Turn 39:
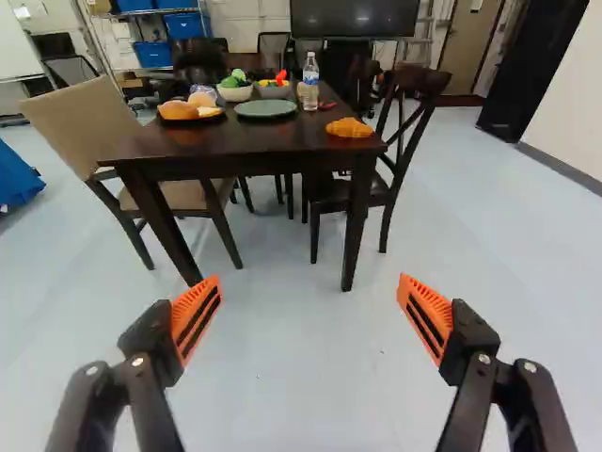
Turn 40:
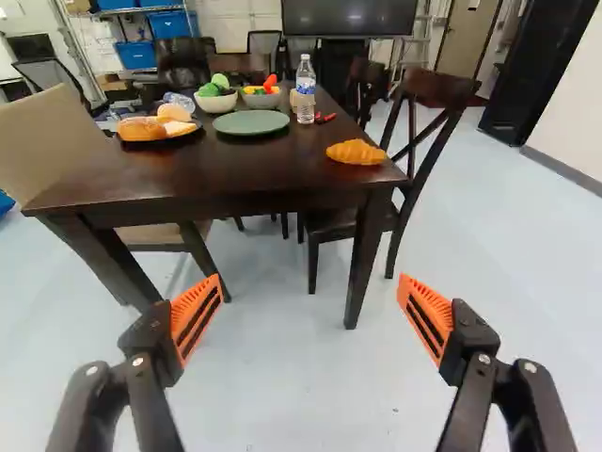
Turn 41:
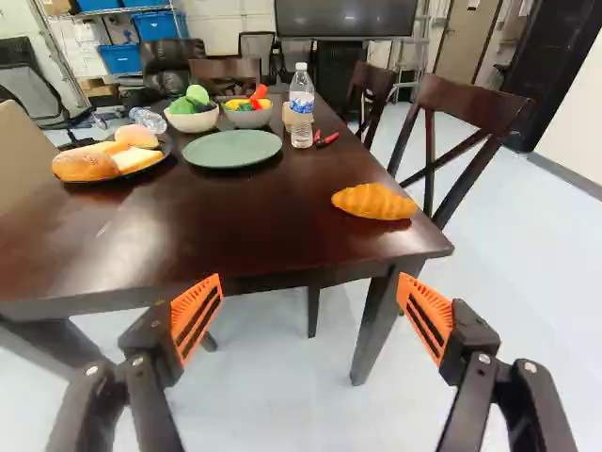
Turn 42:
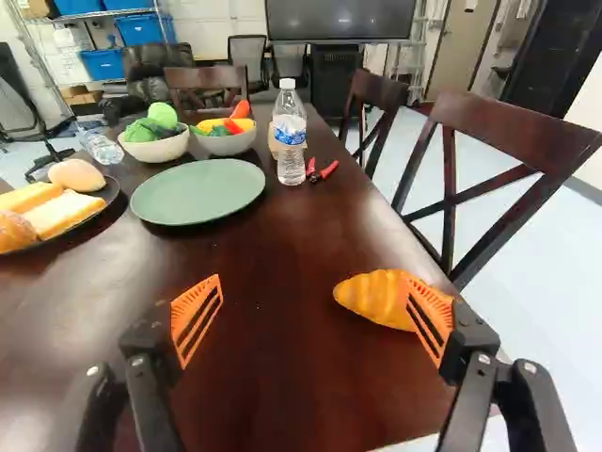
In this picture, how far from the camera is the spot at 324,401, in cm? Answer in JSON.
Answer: {"result_cm": 19.9}
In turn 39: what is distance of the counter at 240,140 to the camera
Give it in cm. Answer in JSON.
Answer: {"result_cm": 66.0}
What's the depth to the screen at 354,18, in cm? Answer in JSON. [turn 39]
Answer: {"result_cm": 287.8}
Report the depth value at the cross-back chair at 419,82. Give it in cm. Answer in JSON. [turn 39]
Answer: {"result_cm": 85.3}
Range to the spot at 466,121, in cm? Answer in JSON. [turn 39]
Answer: {"result_cm": 314.4}
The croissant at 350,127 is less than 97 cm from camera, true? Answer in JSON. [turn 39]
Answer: {"result": true}
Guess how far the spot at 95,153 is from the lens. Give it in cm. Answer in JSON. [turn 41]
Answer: {"result_cm": 44.7}
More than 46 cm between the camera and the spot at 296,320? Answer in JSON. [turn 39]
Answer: {"result": true}
